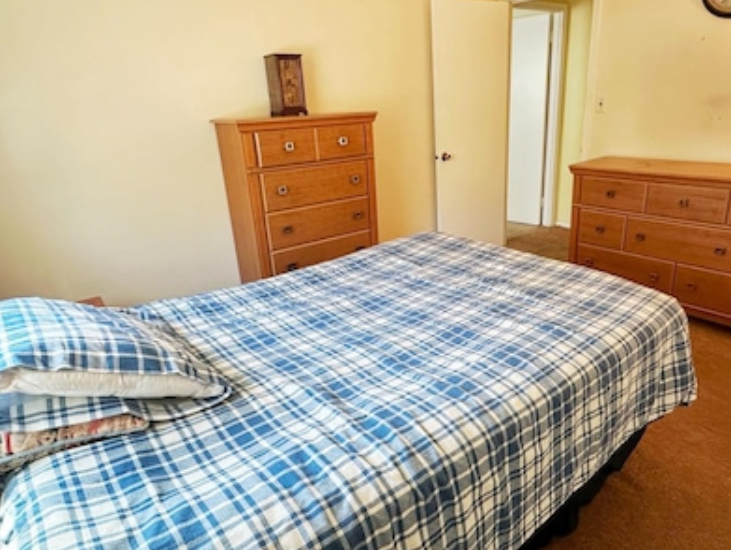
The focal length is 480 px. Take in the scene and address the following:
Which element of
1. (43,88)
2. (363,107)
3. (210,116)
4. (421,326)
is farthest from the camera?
(363,107)

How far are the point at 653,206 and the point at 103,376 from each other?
9.29 feet

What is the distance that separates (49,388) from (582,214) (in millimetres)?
2975

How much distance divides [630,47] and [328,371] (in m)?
3.15

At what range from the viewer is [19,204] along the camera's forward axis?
8.10 ft

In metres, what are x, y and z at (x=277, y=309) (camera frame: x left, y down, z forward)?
(0.30, 0.12, 1.73)

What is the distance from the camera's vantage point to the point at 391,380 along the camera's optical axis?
121cm

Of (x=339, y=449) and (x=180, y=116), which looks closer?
(x=339, y=449)

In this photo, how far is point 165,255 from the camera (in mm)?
2899

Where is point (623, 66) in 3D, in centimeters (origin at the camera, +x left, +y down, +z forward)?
(-177, -141, 317)

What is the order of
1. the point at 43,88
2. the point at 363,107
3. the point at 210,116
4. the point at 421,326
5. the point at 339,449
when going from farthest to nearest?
the point at 363,107 > the point at 210,116 > the point at 43,88 > the point at 421,326 > the point at 339,449

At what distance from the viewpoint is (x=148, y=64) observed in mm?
2644

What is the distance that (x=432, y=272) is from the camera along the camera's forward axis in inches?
76.7

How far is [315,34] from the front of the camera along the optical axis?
3.10 meters

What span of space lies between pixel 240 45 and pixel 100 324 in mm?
2173

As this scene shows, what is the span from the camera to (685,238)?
260 cm

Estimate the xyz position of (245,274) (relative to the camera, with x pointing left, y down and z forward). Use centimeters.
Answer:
(73, 0, 308)

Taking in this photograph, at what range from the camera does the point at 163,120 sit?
8.99ft

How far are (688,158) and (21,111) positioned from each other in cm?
374

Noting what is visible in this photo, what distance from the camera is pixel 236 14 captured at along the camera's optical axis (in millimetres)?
2819

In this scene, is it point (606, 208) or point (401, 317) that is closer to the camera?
point (401, 317)

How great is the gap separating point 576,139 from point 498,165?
38.5 inches

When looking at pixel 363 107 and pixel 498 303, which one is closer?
pixel 498 303
